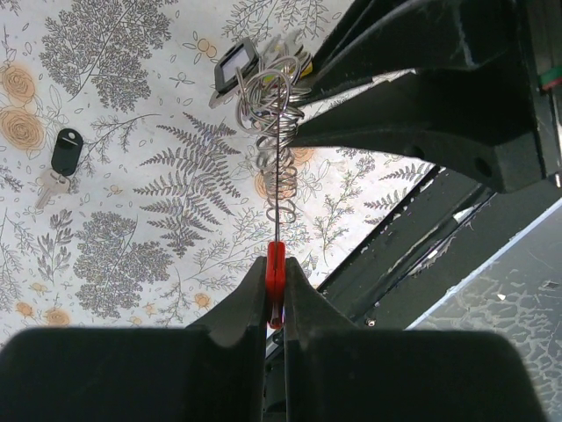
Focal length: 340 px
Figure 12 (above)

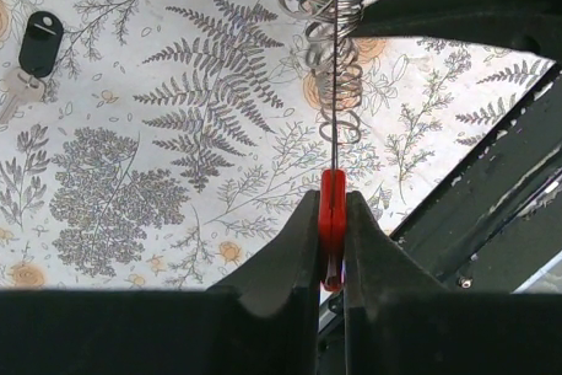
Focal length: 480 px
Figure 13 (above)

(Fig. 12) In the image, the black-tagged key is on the left.
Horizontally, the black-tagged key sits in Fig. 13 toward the left.
